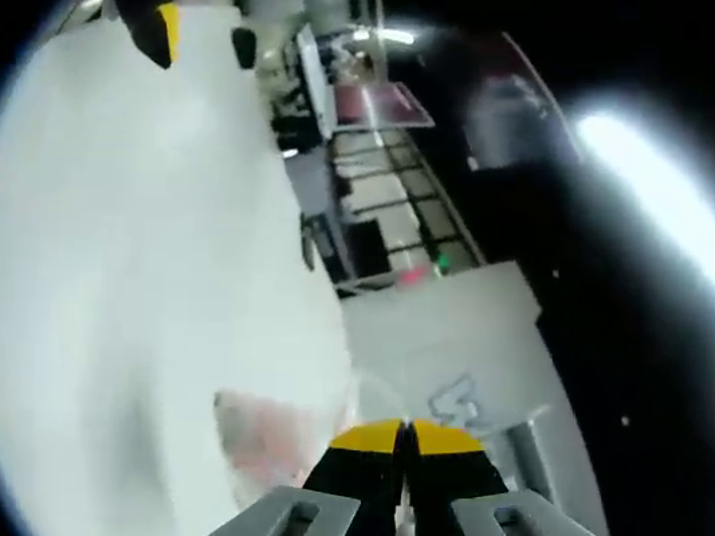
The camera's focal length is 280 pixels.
- Estimate the camera's range to point <213, 311>. (Unit: m)
- About 0.26 m from the camera.
- distance camera point <596, 224>
(Unit: m)
- Roughly 1.78 m.
- How far from the camera would you say point <236, 440> is, in m?
- Close to 0.22 m.
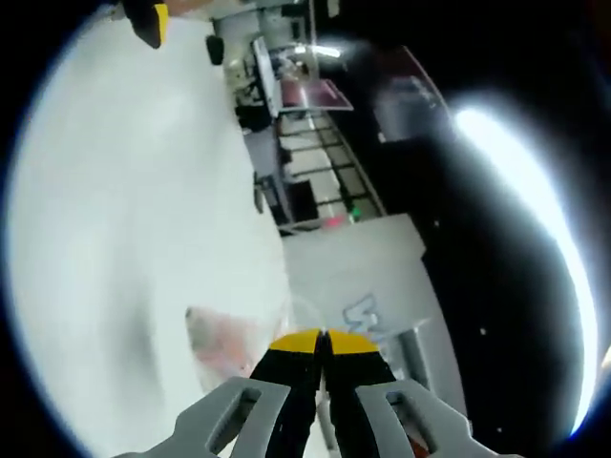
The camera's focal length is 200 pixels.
- Estimate the camera's range to point <179, 293>. (Unit: m)
- About 0.19 m from the camera.
- distance camera point <363, 233>
(Unit: m)
- Roughly 3.08 m.
- How far from the camera would you say point <371, 315> is, in m?
- Close to 2.62 m.
